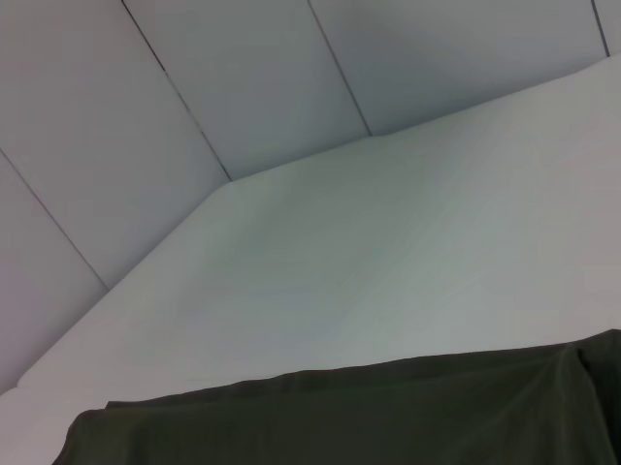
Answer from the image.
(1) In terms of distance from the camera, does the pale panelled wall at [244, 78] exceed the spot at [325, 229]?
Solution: yes
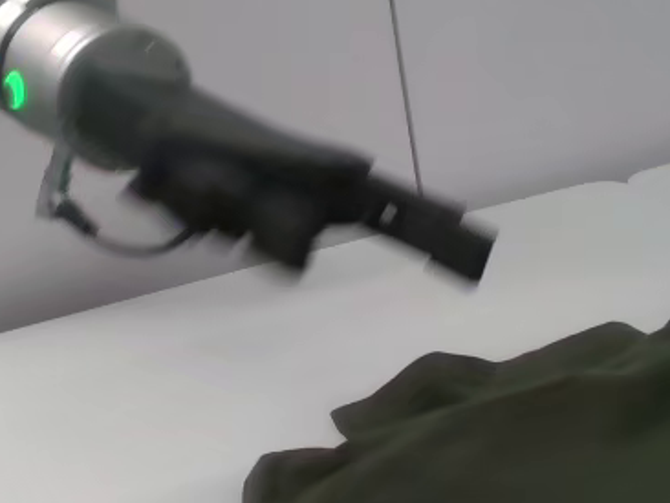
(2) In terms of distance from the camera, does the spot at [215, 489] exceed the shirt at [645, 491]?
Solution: yes
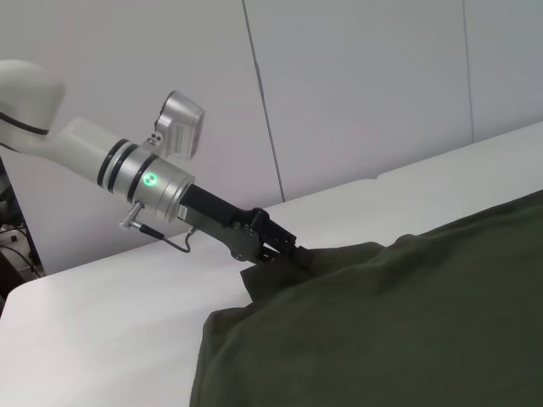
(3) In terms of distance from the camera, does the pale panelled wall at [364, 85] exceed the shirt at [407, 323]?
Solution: yes
